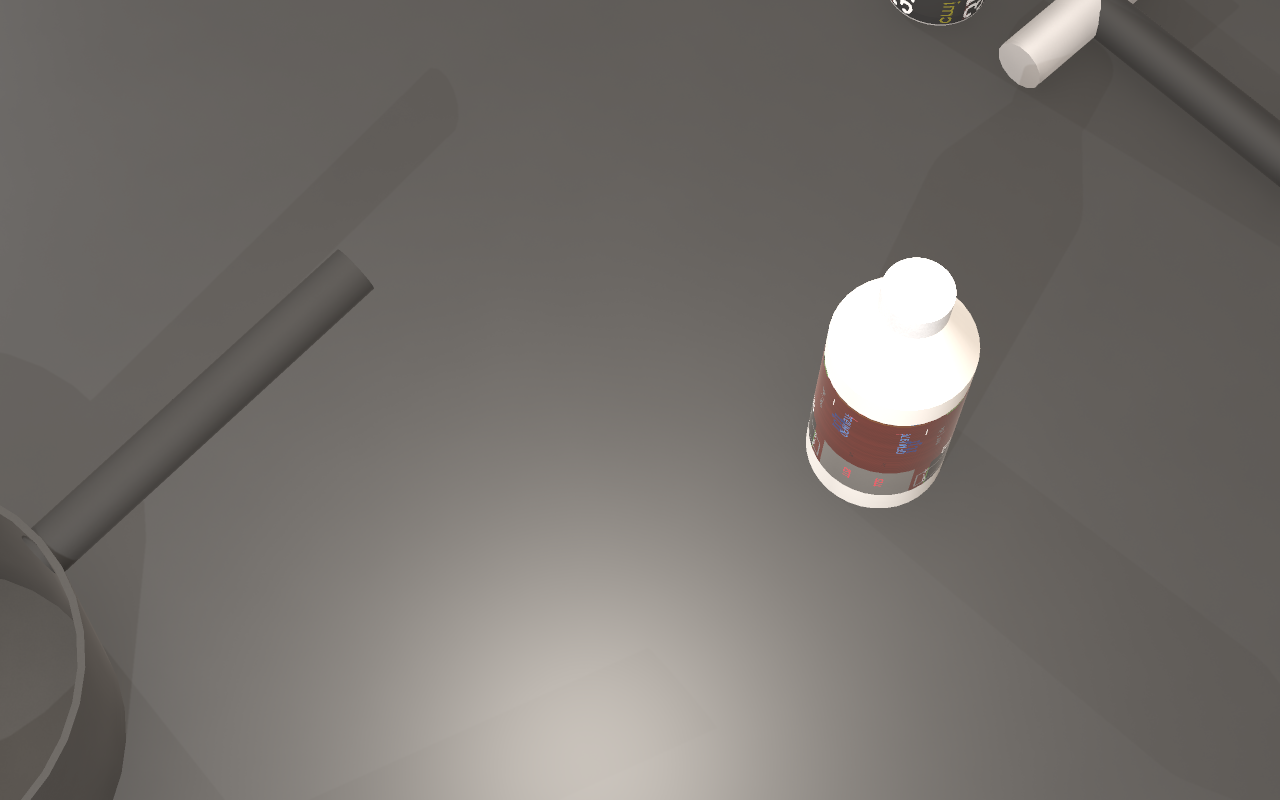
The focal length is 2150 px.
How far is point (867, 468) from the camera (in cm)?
93.5
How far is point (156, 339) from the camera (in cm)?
100.1
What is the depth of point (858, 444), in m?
0.919
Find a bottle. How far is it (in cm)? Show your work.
Pixel: (891, 385)
Edge pixels: (822, 358), (962, 405)
Size in pixels = sqrt((962 - 822)^2 + (405 - 358)^2) = 148 px
True size ≈ 6.2 cm
Distance from the camera = focal length * true size / size in pixels = 2150 * 6.2 / 148 = 90.1 cm
